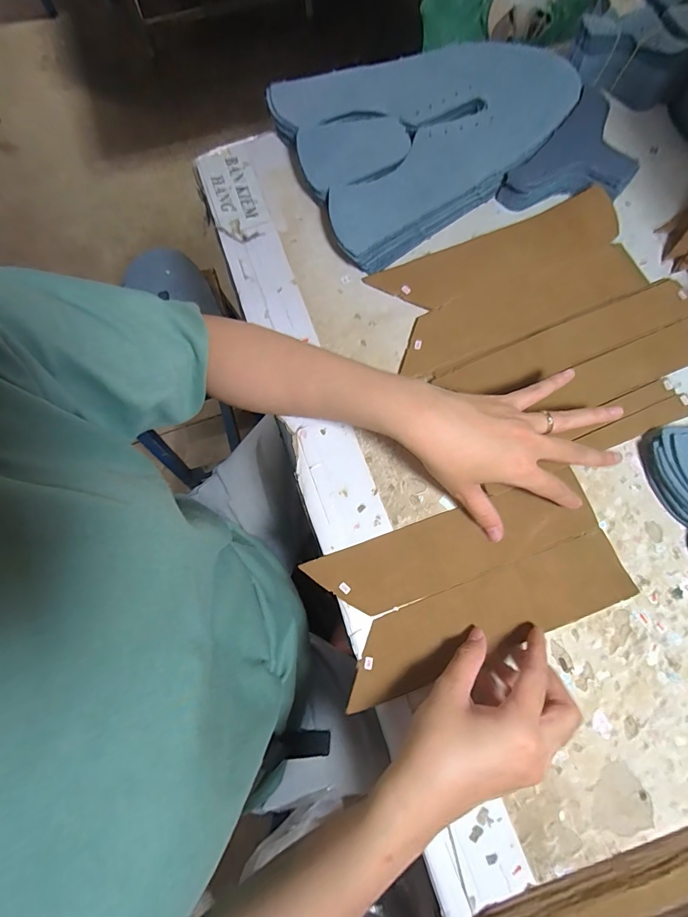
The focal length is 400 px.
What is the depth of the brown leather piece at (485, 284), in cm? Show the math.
Opposite edges: (374, 288), (607, 195)
Actual span: about 23.3 cm
Span in pixels = sqrt((607 - 374)^2 + (288 - 195)^2) = 251 px
Distance from the camera = focal length * actual span / span in pixels = 400 * 23.3 / 251 = 37.1 cm
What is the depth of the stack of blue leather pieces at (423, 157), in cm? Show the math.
Opposite edges: (310, 192), (565, 59)
Actual span: about 28.9 cm
Span in pixels = sqrt((565 - 310)^2 + (192 - 59)^2) = 288 px
Distance from the camera = focal length * actual span / span in pixels = 400 * 28.9 / 288 = 40.1 cm
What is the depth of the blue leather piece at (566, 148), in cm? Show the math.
Opposite edges: (605, 97), (507, 209)
Actual span: about 15.0 cm
Span in pixels = sqrt((605 - 507)^2 + (209 - 97)^2) = 149 px
Distance from the camera = focal length * actual span / span in pixels = 400 * 15.0 / 149 = 40.3 cm
